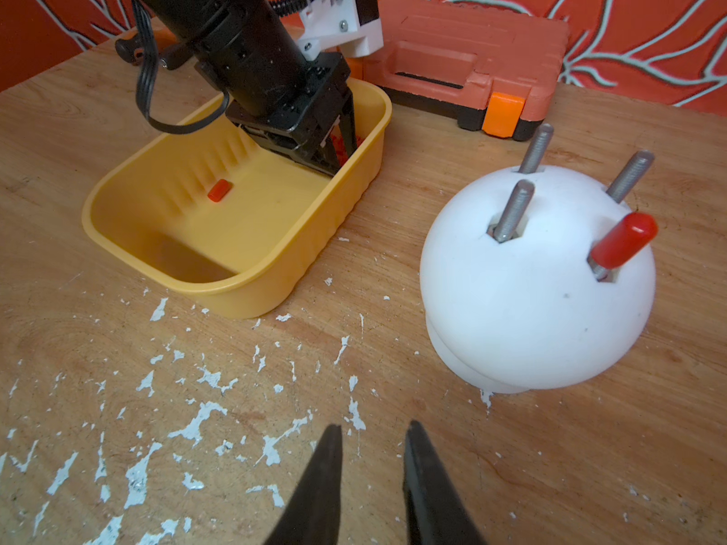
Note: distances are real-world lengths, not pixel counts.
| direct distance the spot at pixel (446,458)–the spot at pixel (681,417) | 6.1 inches |
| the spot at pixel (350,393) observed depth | 8.4 inches |
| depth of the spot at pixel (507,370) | 5.8 inches |
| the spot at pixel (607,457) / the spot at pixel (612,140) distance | 12.9 inches |
